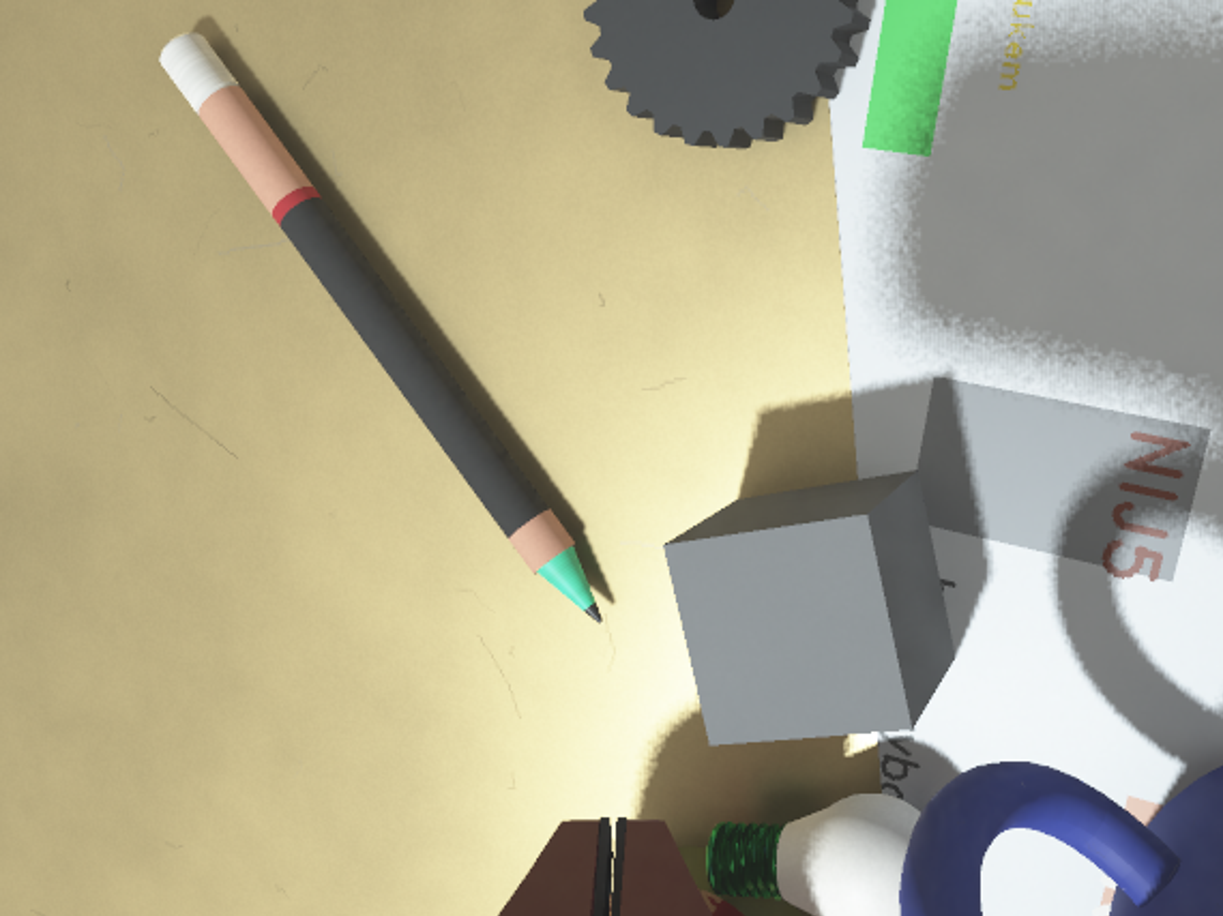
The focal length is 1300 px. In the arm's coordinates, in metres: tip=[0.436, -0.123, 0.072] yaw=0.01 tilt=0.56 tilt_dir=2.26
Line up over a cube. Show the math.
Cube: pixel (814, 612)
Where the gripper would land: (814, 628)
Offset right in the image ≈ 0.000 m
Offset up in the image ≈ 0.002 m
Image right, in the arm's axes = (cos(yaw), sin(yaw)) = (cos(0.01), sin(0.01)) = (1.000, 0.010)
Image up, in the arm's axes = (-sin(yaw), cos(yaw)) = (-0.010, 1.000)
Move = offset right × image right + offset up × image up = 0.000 × (1.000, 0.010) + 0.002 × (-0.010, 1.000) = (0.000, 0.002) m
Target = tip + move = (0.436, -0.123) + (0.000, 0.002) = (0.436, -0.121) m
Length of the move = √(0.000² + 0.002²) = 0.002 m
Lined up already (within 0.02 m)? 0.002 < 0.02, so yes
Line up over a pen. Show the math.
Pen: pixel (378, 316)
Where the gripper would land: (814, 628)
Offset right in the image ≈ -0.097 m
Offset up in the image ≈ 0.044 m
Image right, in the arm's axes = (cos(yaw), sin(yaw)) = (cos(0.01), sin(0.01)) = (1.000, 0.010)
Image up, in the arm's axes = (-sin(yaw), cos(yaw)) = (-0.010, 1.000)
Move = offset right × image right + offset up × image up = -0.097 × (1.000, 0.010) + 0.044 × (-0.010, 1.000) = (-0.097, 0.043) m
Target = tip + move = (0.436, -0.123) + (-0.097, 0.043) = (0.339, -0.080) m
Length of the move = √((-0.097)² + 0.043²) = 0.106 m
Lined up already (within 0.02 m)? 0.106 ≥ 0.02, so no
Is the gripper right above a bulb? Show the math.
Bulb: pixel (822, 863)
Where the gripper would land: (814, 628)
Offset right in the image ≈ -0.001 m
Offset up in the image ≈ -0.047 m
Image right, in the arm's axes = (cos(yaw), sin(yaw)) = (cos(0.01), sin(0.01)) = (1.000, 0.010)
Image up, in the arm's axes = (-sin(yaw), cos(yaw)) = (-0.010, 1.000)
Move = offset right × image right + offset up × image up = -0.001 × (1.000, 0.010) + (-0.047) × (-0.010, 1.000) = (-0.001, -0.047) m
Target = tip + move = (0.436, -0.123) + (-0.001, -0.047) = (0.435, -0.170) m
Length of the move = √((-0.001)² + (-0.047)²) = 0.047 m
Lined up (within 0.02 m)? 0.047 ≥ 0.02, so no
